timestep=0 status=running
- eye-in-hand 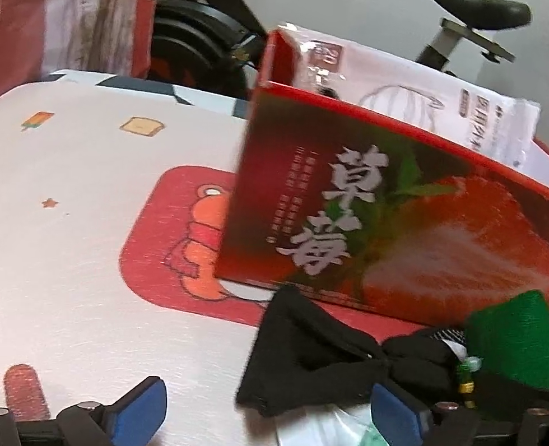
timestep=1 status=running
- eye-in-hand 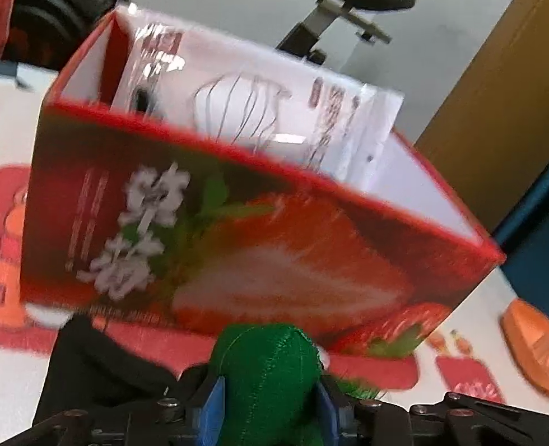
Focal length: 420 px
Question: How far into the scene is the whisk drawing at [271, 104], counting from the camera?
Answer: About 14 inches.

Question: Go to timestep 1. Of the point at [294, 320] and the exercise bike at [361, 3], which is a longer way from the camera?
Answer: The exercise bike at [361, 3].

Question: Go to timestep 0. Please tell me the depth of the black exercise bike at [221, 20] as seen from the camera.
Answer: About 35 inches.

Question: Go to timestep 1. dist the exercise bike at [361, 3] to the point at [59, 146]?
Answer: About 34 inches.

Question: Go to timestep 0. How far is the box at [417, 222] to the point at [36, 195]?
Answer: About 10 inches.

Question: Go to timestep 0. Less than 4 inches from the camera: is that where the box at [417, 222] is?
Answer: No.

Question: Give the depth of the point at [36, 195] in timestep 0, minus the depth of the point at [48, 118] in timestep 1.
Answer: 5 inches.

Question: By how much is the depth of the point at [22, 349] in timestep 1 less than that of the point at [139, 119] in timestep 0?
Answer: 10 inches.

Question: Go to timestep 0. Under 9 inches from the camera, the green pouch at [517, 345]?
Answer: Yes.

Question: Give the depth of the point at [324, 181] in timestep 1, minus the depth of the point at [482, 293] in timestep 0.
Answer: -2 inches.

